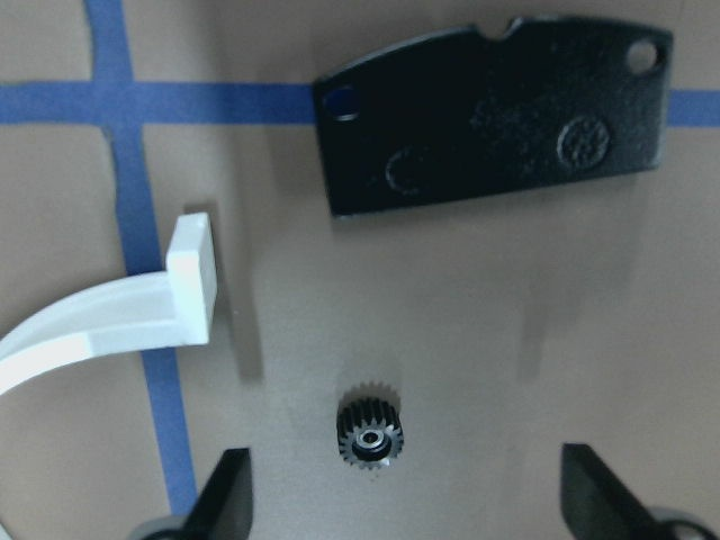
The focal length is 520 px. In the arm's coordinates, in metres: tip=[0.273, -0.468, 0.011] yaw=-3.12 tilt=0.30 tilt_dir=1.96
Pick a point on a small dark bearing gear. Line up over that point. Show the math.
Small dark bearing gear: at (371, 439)
Going straight down, the gripper lands at: (397, 437)
Gap right in the image: about -0.009 m
Gap up in the image: about -0.001 m
Image right, in the arm's axes = (cos(yaw), sin(yaw)) = (cos(-3.12), sin(-3.12)) = (-1.000, -0.022)
Image up, in the arm's axes = (-sin(yaw), cos(yaw)) = (0.022, -1.000)
Move = gap right * image right + gap up * image up = -0.009 * (-1.000, -0.022) + (-0.001) * (0.022, -1.000) = (0.009, 0.001) m
Goal = tip + move = (0.273, -0.468) + (0.009, 0.001) = (0.282, -0.467) m
Distance to move = sqrt(0.009^2 + 0.001^2) = 0.009 m
Lined up already (within 0.02 m)? 0.009 < 0.02, so yes
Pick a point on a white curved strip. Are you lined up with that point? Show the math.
White curved strip: at (159, 309)
Going straight down, the gripper lands at: (397, 437)
Gap right in the image: about -0.063 m
Gap up in the image: about 0.057 m
Image right, in the arm's axes = (cos(yaw), sin(yaw)) = (cos(-3.12), sin(-3.12)) = (-1.000, -0.022)
Image up, in the arm's axes = (-sin(yaw), cos(yaw)) = (0.022, -1.000)
Move = gap right * image right + gap up * image up = -0.063 * (-1.000, -0.022) + 0.057 * (0.022, -1.000) = (0.064, -0.056) m
Goal = tip + move = (0.273, -0.468) + (0.064, -0.056) = (0.337, -0.524) m
Distance to move = sqrt(0.064^2 + (-0.056)^2) = 0.085 m
Lined up (within 0.02 m)? 0.085 >= 0.02, so no
